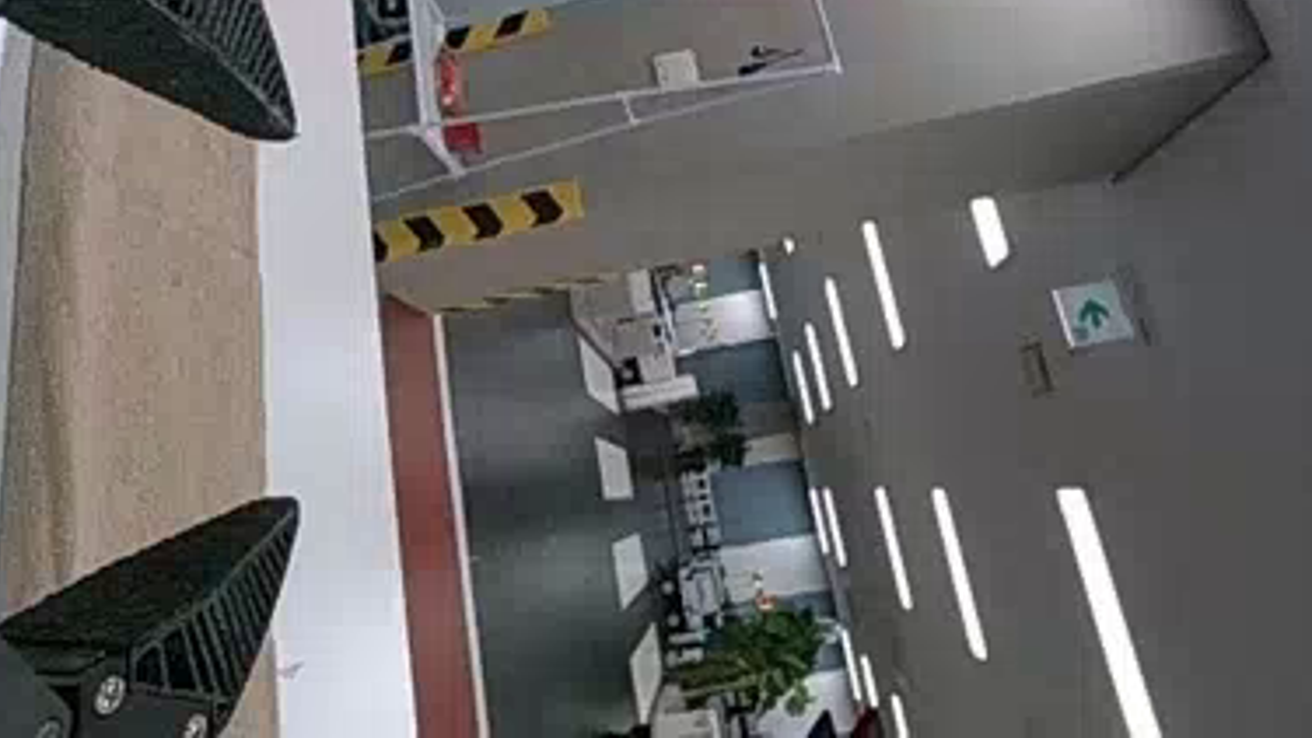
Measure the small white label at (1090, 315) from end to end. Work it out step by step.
Actual size ~ 22.4 cm
Endpoints: (1062, 321), (1124, 308)
Size in pixels = sqrt((1124 - 1062)**2 + (321 - 308)**2) = 63 px
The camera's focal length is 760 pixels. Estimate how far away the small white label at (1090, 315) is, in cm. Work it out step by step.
Distance from the camera = focal length * actual size / size in pixels = 760 * 22.4 / 63 = 270.2 cm
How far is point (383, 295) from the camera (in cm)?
279.0
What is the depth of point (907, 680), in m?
8.189
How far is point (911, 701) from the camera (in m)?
8.190
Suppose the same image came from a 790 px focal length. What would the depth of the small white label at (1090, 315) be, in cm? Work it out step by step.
Distance from the camera = focal length * actual size / size in pixels = 790 * 22.4 / 63 = 280.9 cm
